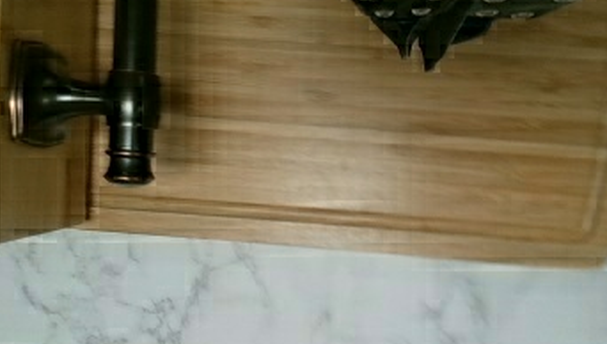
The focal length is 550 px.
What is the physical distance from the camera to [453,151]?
0.334 m

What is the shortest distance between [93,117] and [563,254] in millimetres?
302

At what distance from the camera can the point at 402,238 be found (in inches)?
13.36

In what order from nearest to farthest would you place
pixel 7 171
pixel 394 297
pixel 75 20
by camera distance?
pixel 7 171, pixel 75 20, pixel 394 297

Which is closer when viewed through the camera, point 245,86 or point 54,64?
point 54,64

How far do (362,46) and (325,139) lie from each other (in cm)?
6.2

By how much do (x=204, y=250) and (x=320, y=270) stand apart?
0.078 metres

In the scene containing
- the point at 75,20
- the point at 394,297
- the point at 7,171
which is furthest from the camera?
the point at 394,297

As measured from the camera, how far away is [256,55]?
342 millimetres

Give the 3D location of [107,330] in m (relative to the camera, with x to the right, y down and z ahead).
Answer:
(-0.131, 0.106, 0.375)

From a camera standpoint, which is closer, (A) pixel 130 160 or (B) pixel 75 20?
(A) pixel 130 160

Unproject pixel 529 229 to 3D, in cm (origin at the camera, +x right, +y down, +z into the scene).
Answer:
(13.7, 3.5, 33.1)

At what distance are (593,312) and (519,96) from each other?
143 mm

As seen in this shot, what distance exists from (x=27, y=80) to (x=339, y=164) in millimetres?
177

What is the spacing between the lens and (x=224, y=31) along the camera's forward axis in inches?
13.50

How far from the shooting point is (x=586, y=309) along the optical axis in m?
0.342

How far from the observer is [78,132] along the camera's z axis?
1.093 ft

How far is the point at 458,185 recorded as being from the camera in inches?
13.18

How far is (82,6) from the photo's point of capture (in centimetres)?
32.8

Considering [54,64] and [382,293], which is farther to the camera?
[382,293]

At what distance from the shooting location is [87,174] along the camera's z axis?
0.347m

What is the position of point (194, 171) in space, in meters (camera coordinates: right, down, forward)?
(-0.069, -0.001, 0.348)
